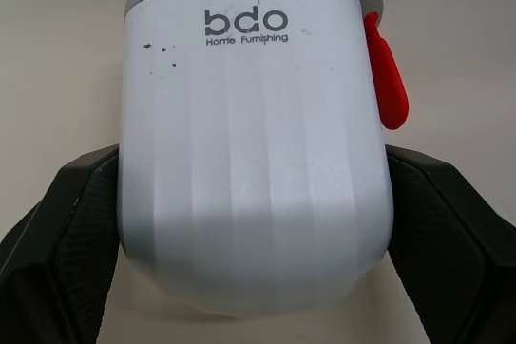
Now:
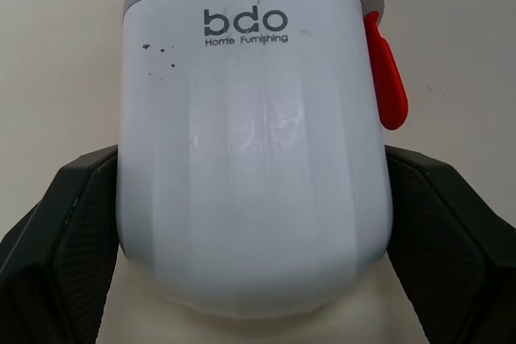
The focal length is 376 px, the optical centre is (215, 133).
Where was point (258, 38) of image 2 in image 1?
moved
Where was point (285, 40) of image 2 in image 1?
moved
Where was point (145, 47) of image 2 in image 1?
moved
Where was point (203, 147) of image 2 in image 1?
moved
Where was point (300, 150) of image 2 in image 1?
moved
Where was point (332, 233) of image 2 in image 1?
moved
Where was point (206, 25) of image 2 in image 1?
moved
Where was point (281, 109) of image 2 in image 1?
moved
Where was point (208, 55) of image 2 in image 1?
moved
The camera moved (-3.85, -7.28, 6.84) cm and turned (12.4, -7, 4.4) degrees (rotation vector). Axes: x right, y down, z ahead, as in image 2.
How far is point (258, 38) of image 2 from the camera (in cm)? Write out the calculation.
In image 1: it moved, so can't triangulate
Depth ~ 8.5 cm
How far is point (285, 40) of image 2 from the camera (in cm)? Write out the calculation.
In image 1: it moved, so can't triangulate
Depth ~ 8.4 cm
